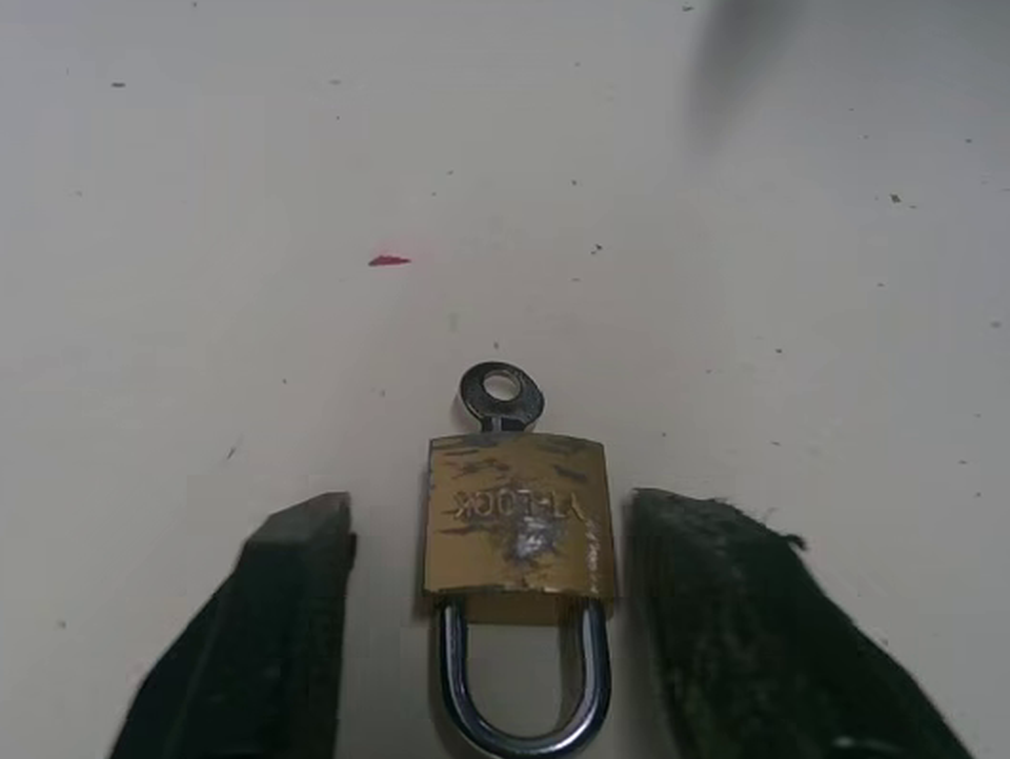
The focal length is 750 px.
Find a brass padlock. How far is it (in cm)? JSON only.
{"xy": [517, 500], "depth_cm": 9.6}
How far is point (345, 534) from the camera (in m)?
0.100
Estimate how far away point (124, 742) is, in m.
0.065
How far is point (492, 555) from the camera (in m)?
0.091
